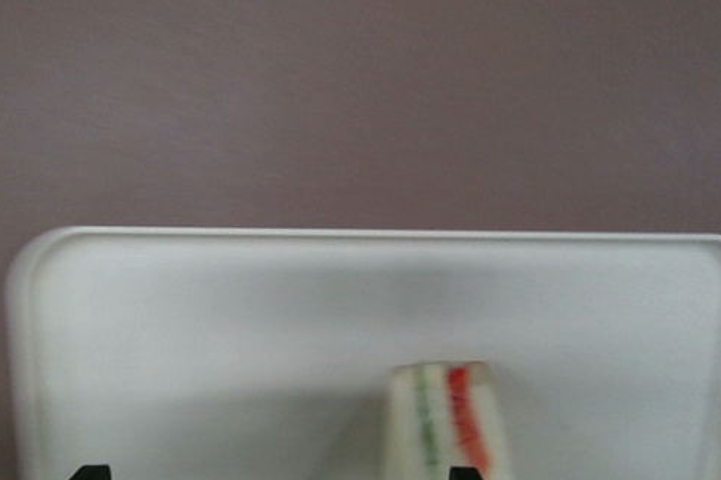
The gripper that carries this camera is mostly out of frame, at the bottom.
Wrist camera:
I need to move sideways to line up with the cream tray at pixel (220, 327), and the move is 4.0 cm left.
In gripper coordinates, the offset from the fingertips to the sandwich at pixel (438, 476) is 6.0 cm right, 4.0 cm down and 7.5 cm forward.
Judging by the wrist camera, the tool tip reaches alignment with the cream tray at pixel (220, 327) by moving up.
